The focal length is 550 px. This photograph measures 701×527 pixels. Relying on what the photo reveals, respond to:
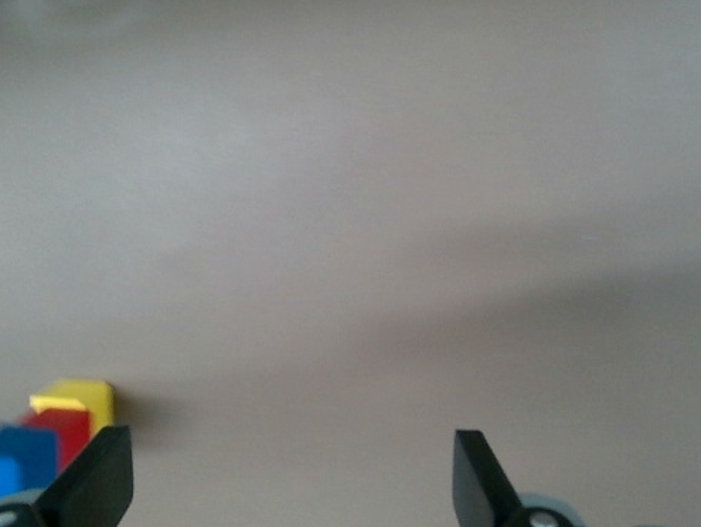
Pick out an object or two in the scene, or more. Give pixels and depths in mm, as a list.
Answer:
- red block (63, 429): 461 mm

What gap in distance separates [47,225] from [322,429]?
32.9cm

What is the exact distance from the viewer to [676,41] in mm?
443

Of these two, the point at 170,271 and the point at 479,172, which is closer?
the point at 479,172

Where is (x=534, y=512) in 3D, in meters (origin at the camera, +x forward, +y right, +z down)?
(0.112, 0.037, 0.050)

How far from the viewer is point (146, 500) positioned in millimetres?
555

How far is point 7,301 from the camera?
534 mm

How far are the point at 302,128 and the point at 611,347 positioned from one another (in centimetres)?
33.4

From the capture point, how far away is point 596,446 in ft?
1.66

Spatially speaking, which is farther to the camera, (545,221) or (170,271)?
(170,271)

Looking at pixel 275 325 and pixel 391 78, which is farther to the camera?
pixel 275 325

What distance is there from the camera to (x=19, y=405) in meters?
0.55

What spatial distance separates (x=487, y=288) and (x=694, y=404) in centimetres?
20.8

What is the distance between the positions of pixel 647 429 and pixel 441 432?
0.598 ft

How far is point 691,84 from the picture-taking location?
17.60 inches

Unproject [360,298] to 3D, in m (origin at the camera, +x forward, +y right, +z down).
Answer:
(0.502, 0.009, 0.031)

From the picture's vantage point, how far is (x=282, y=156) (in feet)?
1.60

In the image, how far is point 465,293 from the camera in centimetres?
49.2
